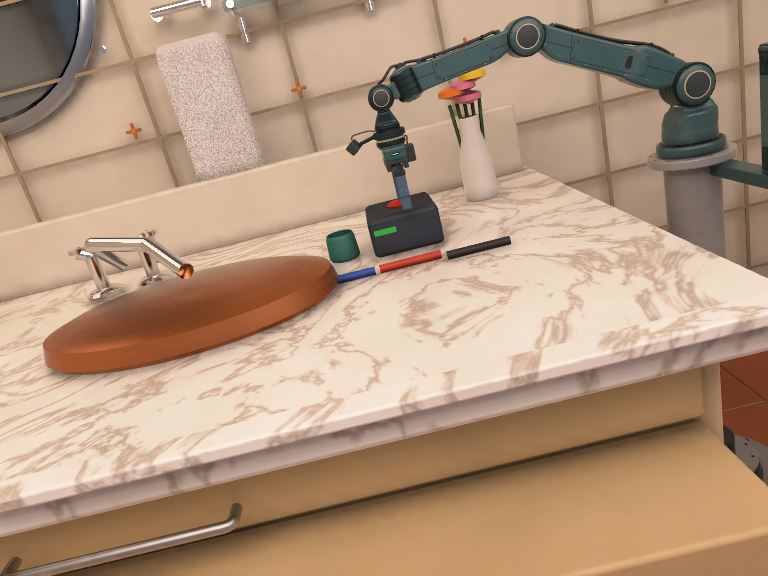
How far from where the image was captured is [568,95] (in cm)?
201.6

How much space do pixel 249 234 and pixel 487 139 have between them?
0.784 meters

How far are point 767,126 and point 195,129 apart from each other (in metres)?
1.440

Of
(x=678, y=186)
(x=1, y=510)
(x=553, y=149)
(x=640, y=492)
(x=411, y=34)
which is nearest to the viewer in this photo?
(x=1, y=510)

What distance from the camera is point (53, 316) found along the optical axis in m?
1.550

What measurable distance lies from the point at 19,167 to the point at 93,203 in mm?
253

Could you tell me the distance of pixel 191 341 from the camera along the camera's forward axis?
1.045m

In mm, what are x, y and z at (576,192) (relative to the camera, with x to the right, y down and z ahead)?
(471, -234, 1458)

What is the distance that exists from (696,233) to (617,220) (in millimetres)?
264

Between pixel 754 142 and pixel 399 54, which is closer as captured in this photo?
pixel 399 54

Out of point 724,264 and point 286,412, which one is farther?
point 724,264

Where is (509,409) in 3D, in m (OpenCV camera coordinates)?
(0.157, 0.152, 0.747)

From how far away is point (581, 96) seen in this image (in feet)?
6.625

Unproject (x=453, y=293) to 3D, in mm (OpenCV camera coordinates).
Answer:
(120, 10, 1034)

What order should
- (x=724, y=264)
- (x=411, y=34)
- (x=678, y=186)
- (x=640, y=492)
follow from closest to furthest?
(x=640, y=492) → (x=724, y=264) → (x=678, y=186) → (x=411, y=34)

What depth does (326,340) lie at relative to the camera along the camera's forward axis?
0.975 m

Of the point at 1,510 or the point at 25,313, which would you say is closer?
the point at 1,510

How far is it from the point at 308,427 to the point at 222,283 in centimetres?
60.1

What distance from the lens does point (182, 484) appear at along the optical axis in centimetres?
75.3

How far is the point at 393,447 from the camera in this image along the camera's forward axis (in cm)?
85.0

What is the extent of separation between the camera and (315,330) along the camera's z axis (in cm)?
102.7

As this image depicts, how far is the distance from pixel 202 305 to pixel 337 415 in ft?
1.676

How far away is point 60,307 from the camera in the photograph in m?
1.623
